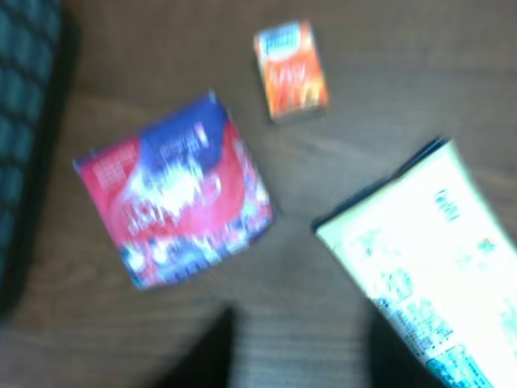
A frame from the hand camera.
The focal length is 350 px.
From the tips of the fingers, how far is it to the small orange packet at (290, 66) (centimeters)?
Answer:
The separation between the fingertips and the small orange packet at (290, 66) measures 25.6 centimeters.
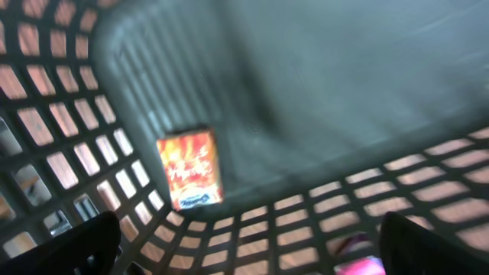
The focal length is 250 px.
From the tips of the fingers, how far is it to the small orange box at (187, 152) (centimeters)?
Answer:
The separation between the fingertips and the small orange box at (187, 152) measures 15.3 centimeters.
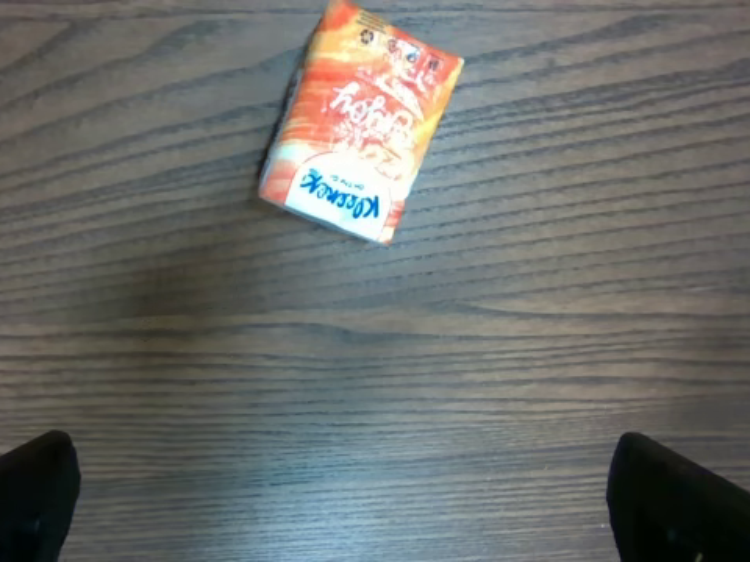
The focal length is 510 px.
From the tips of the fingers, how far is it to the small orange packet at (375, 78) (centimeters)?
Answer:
The separation between the fingertips and the small orange packet at (375, 78) measures 13.5 centimeters.
